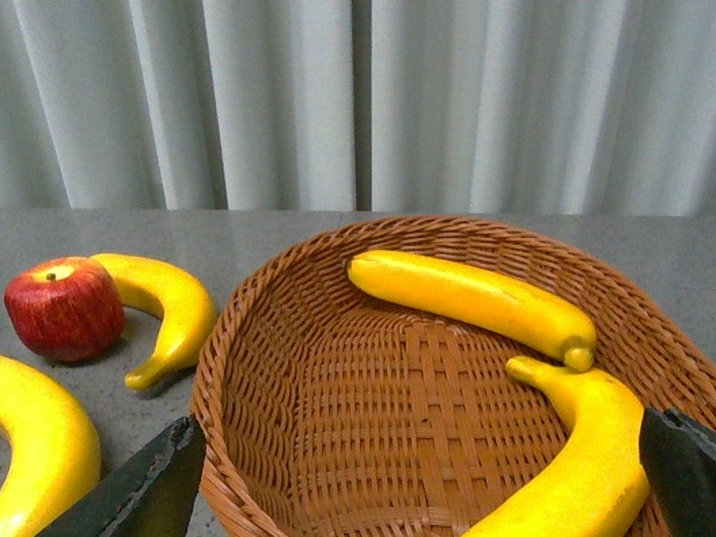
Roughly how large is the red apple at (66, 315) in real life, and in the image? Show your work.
True size ≈ 7.1 cm
Opposite edges: (49, 262), (82, 360)
Size in the image = √((82 − 49)² + (360 − 262)²) = 103 px
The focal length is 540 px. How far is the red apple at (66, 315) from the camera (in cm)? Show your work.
Distance from the camera = focal length × true size ÷ size in the image = 540 × 7.1 ÷ 103 = 37.2 cm
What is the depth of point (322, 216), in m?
0.62
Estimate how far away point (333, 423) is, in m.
0.31
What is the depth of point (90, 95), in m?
0.59
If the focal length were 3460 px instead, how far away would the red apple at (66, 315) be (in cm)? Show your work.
Distance from the camera = focal length × true size ÷ size in the image = 3460 × 7.1 ÷ 103 = 238.5 cm
